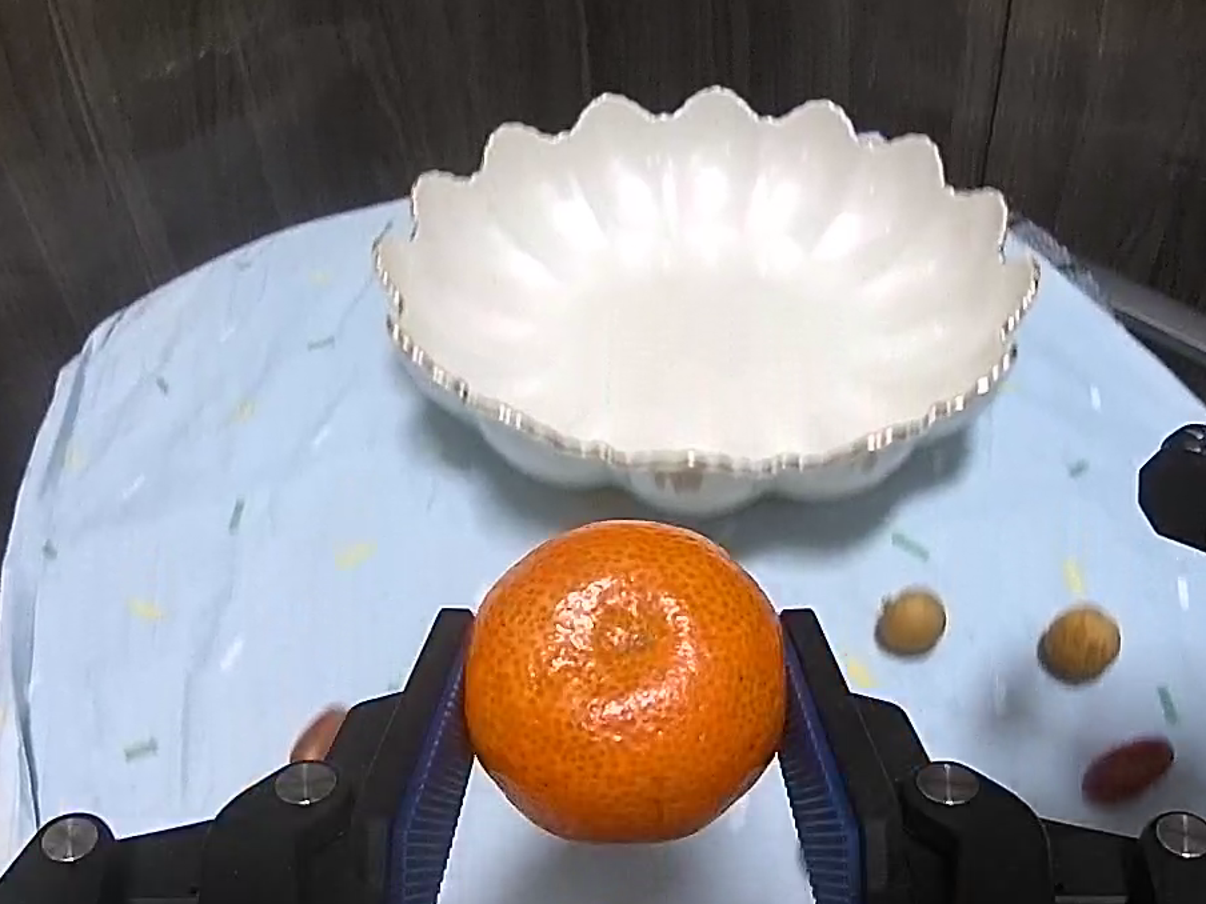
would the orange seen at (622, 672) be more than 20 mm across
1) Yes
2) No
1) Yes
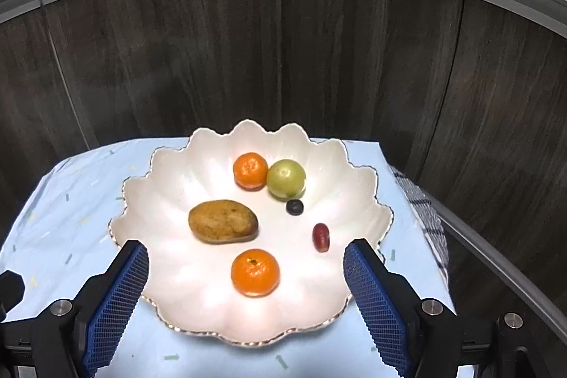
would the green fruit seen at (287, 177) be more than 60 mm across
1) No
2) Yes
1) No
